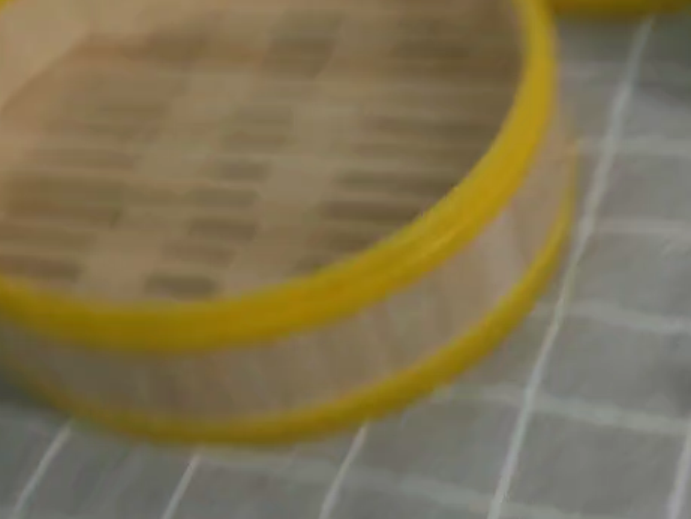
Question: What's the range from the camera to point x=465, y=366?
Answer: 16.6 inches from the camera.

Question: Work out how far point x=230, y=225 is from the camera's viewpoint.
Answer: Estimated at 17.7 inches.

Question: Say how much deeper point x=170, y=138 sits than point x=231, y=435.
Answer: 2.9 inches farther.

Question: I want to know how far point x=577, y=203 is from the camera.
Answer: Maybe 18.3 inches.

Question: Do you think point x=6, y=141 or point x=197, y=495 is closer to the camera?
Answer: Point x=197, y=495 is nearer.

